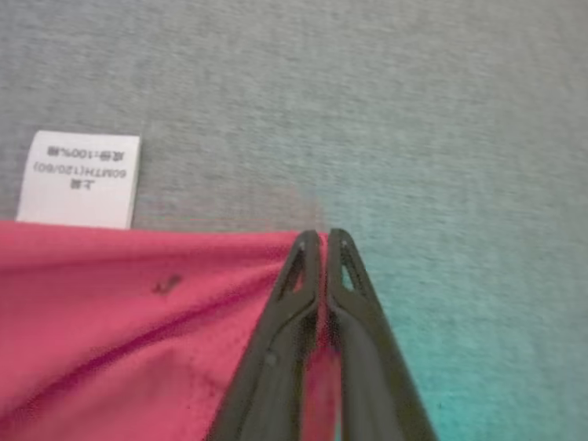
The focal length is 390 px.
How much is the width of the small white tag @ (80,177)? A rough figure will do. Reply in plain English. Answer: Maybe 28 mm.
